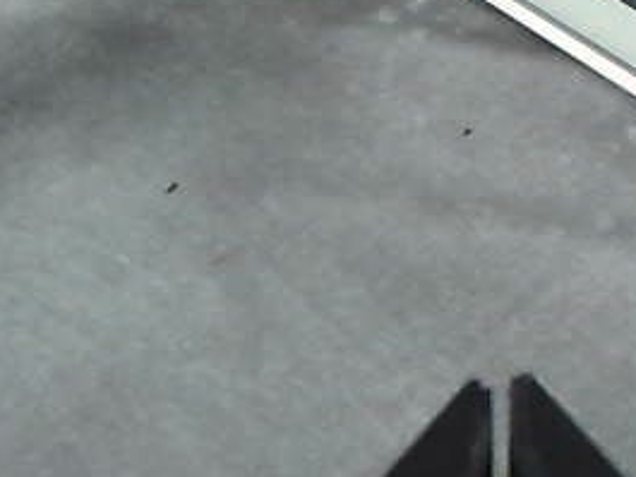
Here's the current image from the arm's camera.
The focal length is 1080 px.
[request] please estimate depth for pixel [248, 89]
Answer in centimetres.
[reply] 48.3
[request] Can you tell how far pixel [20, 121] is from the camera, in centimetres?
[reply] 50.1
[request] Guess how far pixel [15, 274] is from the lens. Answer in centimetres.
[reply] 45.6
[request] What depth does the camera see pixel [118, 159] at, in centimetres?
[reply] 47.7
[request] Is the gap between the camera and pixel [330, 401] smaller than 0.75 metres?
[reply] yes
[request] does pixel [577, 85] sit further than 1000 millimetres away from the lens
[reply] no
